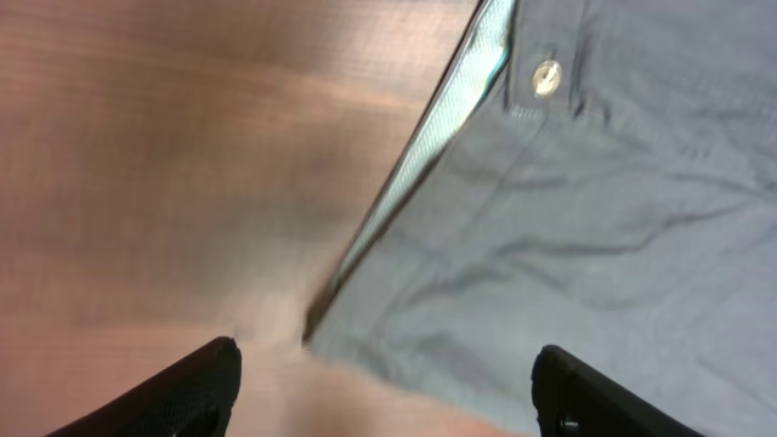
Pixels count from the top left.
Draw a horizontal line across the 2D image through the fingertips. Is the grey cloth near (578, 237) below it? no
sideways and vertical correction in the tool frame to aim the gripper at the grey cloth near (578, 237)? 125 millimeters right; 53 millimeters down
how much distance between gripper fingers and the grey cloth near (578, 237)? 209 millimeters
